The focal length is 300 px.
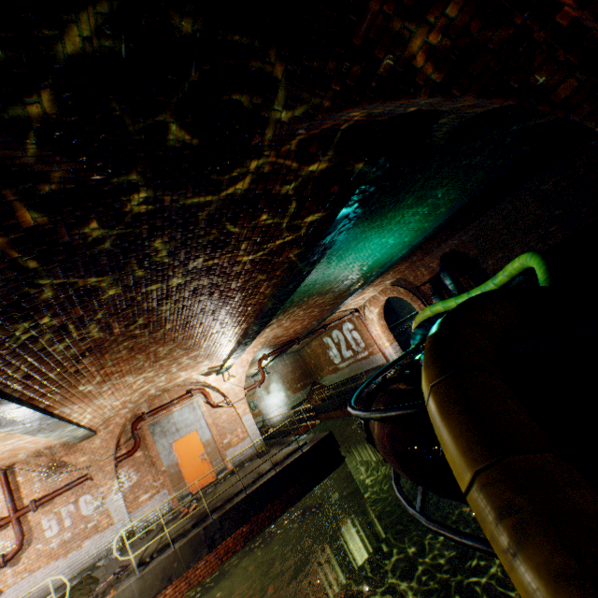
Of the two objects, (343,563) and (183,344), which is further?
(343,563)

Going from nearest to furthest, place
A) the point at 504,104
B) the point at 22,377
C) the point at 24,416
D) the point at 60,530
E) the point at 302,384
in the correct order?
the point at 504,104 → the point at 22,377 → the point at 24,416 → the point at 60,530 → the point at 302,384

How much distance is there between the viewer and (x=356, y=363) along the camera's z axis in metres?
21.0

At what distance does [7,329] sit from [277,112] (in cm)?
355

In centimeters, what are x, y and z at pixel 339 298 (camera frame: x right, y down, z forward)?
(166, -2, 1222)

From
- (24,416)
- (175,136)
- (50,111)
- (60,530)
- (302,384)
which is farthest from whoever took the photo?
(302,384)

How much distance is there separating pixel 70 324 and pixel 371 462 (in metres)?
19.7

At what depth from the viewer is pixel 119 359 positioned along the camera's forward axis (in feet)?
20.2

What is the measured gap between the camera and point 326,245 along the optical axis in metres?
5.09

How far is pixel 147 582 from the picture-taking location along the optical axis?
848 centimetres

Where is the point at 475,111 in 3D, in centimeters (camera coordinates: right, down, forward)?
(209, -222, 355)

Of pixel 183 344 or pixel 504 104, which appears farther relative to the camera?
pixel 183 344

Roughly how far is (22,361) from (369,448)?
19273 mm

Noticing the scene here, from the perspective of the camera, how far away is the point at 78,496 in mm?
10359

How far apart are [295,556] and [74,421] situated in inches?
329

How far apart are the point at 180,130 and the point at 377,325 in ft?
56.1

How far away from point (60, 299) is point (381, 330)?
1688 cm

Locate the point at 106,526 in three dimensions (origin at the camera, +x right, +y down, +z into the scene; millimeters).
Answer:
(-6628, 7853, 10320)

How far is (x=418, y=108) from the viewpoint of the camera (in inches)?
114

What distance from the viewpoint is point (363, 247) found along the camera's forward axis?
26.9 ft

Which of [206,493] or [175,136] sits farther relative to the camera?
[206,493]

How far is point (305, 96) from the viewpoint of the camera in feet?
8.01

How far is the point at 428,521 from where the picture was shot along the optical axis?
8.86 ft
